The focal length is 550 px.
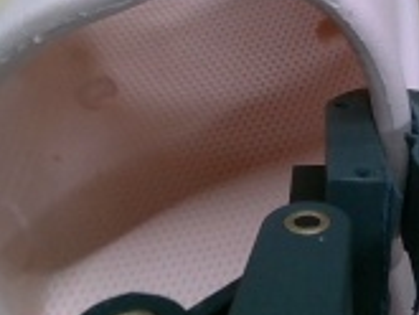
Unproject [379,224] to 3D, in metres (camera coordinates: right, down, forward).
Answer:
(0.024, 0.010, 0.076)

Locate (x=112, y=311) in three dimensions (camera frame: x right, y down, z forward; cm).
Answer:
(-1.0, 1.7, 6.5)

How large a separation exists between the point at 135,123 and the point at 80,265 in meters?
0.039

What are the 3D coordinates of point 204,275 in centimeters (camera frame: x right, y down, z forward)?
(-0.1, 2.9, 14.2)

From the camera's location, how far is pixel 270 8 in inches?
5.73

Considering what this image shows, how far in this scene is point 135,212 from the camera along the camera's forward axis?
15.1 cm

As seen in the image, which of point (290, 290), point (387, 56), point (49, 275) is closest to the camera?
point (290, 290)

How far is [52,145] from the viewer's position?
0.139m

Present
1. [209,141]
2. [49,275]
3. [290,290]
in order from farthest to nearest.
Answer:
[209,141]
[49,275]
[290,290]

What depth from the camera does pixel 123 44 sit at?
0.511 feet

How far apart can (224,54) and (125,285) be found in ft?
0.218

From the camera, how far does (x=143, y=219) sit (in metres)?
0.150

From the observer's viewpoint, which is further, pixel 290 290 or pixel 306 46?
pixel 306 46

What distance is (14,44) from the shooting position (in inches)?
3.61

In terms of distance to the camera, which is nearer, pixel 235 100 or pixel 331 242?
pixel 331 242

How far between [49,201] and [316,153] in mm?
70

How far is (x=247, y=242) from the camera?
14.8 centimetres

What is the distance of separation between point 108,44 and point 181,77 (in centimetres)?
2.1

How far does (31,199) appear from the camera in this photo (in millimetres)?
134

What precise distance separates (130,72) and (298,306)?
0.356 feet

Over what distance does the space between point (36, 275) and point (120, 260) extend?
0.060 ft

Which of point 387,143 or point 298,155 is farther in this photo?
point 298,155

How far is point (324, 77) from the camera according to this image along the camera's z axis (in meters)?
0.147
